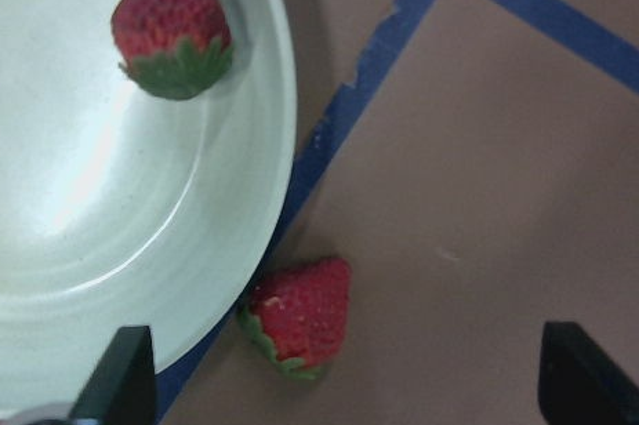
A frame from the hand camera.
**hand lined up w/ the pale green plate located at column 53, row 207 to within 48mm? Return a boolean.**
false

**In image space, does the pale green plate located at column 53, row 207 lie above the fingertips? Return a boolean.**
true

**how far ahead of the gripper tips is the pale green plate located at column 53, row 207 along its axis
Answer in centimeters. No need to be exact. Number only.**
5

